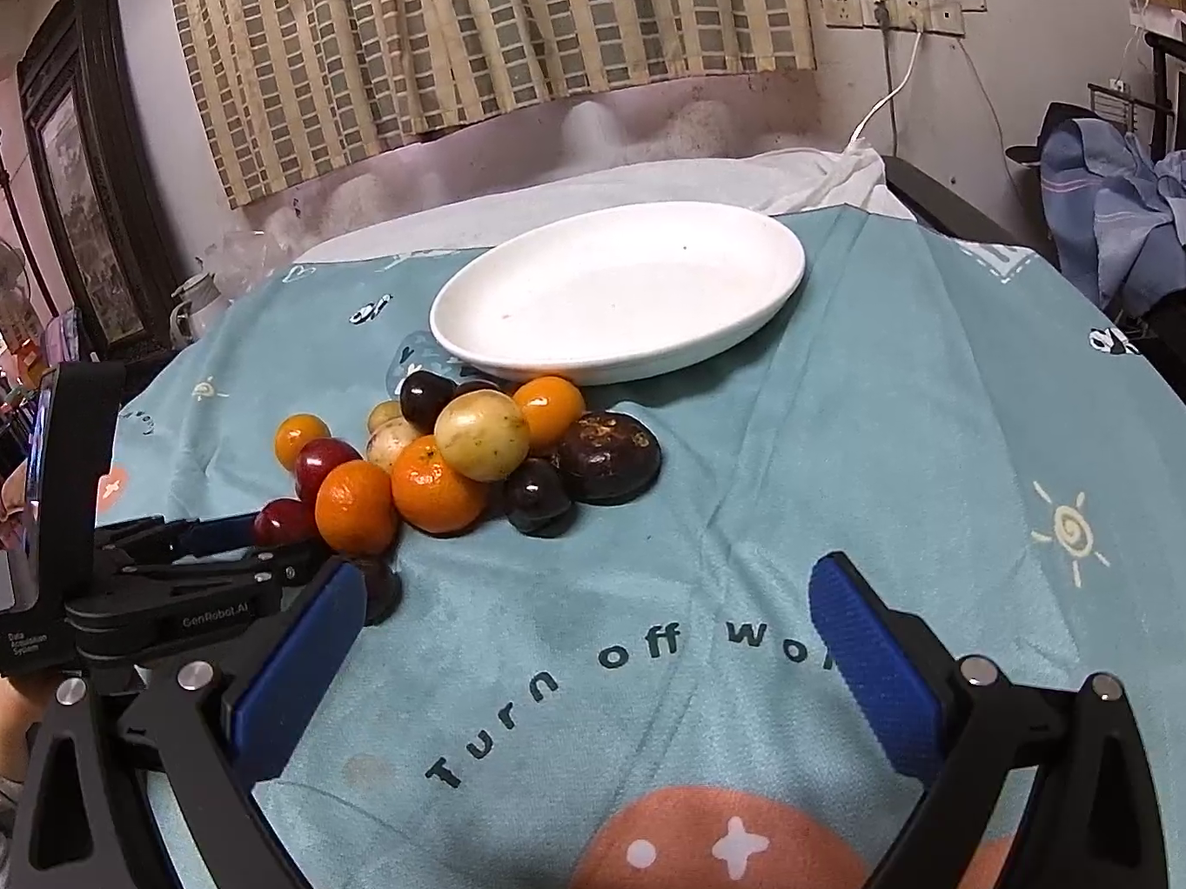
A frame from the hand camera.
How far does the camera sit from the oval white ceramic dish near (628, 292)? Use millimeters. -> It's 381 millimeters away.
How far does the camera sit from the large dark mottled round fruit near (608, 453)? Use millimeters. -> It's 227 millimeters away.
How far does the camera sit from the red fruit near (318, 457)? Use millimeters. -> It's 248 millimeters away.
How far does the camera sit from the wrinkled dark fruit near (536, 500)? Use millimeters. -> It's 216 millimeters away.
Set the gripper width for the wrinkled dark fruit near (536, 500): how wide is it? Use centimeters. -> 2.7 centimeters wide.
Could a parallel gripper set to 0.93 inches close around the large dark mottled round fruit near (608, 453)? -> No
